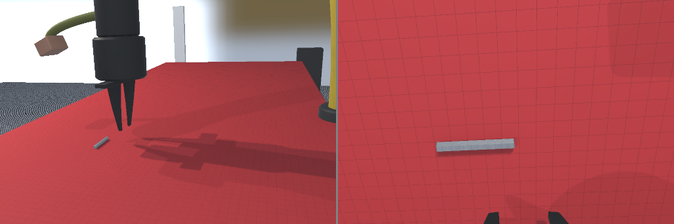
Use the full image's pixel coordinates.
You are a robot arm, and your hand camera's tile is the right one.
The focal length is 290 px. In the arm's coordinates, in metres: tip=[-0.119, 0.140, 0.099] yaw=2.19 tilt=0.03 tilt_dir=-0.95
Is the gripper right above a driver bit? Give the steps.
Driver bit: at (475, 145)
Spot straight below the gripper: (520, 190)
Gap right in the picture ~ -0.025 m
Gap up in the picture ~ 0.032 m
Picture right, in the arm's axes = (cos(yaw), sin(yaw)) = (cos(2.19), sin(2.19)) = (-0.580, 0.814)
Picture up, in the arm's axes = (-sin(yaw), cos(yaw)) = (-0.814, -0.580)
Move = gap right * picture right + gap up * picture up = -0.025 * (-0.580, 0.814) + 0.032 * (-0.814, -0.580) = (-0.012, -0.039) m
Target = tip + move = (-0.119, 0.140) + (-0.012, -0.039) = (-0.131, 0.101) m
Length of the move = sqrt((-0.012)**2 + (-0.039)**2) = 0.041 m
Lined up (within 0.02 m)? 0.041 >= 0.02, so no
